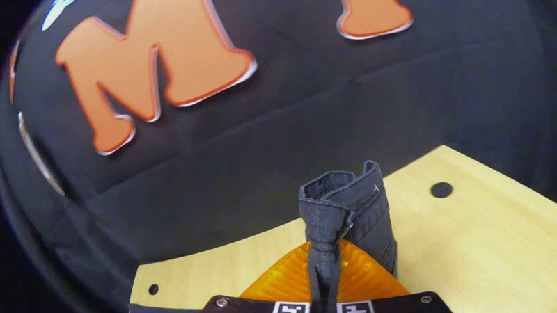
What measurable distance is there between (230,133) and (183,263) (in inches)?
19.05

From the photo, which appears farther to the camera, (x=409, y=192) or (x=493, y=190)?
(x=409, y=192)

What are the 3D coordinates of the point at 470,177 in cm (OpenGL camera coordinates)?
(43.2, -6.1, -36.8)

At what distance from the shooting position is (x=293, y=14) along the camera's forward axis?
318 millimetres

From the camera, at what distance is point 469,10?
277mm

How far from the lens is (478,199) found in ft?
0.999

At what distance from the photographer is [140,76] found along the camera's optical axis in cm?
34.6

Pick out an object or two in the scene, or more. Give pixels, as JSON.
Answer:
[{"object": "dark jeans", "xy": [347, 204]}]

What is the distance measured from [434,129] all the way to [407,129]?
0.094 metres

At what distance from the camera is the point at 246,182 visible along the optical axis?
47.6cm

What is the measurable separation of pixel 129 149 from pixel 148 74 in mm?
187

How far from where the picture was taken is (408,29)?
1.102 ft

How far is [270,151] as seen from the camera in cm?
44.6

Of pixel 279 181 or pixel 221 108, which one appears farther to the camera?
pixel 279 181

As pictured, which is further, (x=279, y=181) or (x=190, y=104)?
(x=279, y=181)

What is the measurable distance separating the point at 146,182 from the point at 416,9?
751 mm

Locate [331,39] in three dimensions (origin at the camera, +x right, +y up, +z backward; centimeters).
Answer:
(8.8, 24.2, -34.7)

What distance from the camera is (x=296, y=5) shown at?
309 mm
